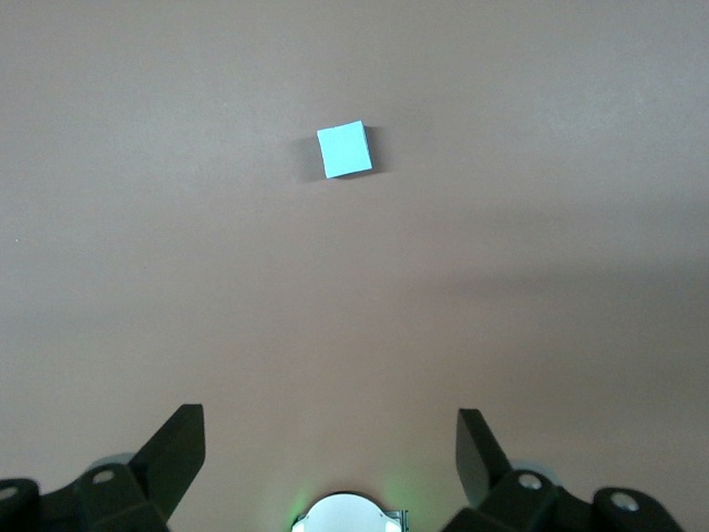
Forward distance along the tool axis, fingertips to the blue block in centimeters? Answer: The along-axis distance from the fingertips to the blue block works out to 39.2 cm.
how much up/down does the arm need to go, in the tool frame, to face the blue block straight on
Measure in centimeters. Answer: The gripper's vertical error to the blue block, expressed in its own frame, is 18.8 cm up.
